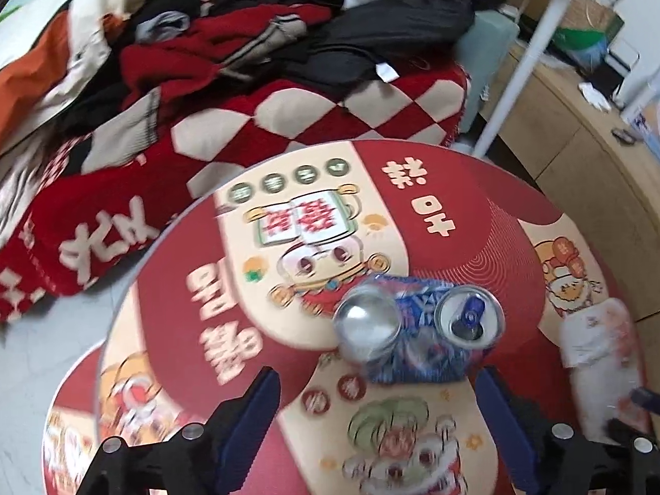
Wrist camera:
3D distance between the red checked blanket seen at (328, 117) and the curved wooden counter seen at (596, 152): 57.4 cm
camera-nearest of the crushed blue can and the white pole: the crushed blue can
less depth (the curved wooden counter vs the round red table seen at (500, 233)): the round red table
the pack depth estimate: 20.7 cm
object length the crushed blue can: 12.1 cm
